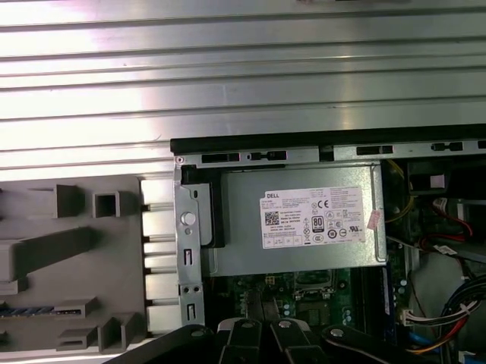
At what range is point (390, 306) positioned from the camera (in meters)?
0.34

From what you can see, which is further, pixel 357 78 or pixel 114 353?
pixel 357 78

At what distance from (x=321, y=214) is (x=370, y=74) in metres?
0.26

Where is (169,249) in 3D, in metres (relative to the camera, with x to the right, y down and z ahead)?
(-0.092, 0.079, 0.379)

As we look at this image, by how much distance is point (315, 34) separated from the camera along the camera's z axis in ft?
1.29

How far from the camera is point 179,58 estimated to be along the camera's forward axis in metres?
0.39

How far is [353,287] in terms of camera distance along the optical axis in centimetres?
36.4

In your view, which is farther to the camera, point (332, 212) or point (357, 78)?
point (357, 78)

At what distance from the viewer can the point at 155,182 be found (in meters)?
0.38

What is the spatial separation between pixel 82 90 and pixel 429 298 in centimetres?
51.5

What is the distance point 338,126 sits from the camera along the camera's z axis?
0.39m

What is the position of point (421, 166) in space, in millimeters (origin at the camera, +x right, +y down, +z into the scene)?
(138, -15, 229)

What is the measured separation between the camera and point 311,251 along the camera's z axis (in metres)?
0.22

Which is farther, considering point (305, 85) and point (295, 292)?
point (305, 85)

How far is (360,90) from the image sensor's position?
39.2cm

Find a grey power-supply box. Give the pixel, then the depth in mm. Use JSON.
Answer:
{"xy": [304, 220], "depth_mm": 225}

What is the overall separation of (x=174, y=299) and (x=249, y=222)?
8.43 inches

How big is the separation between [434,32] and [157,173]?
408 millimetres
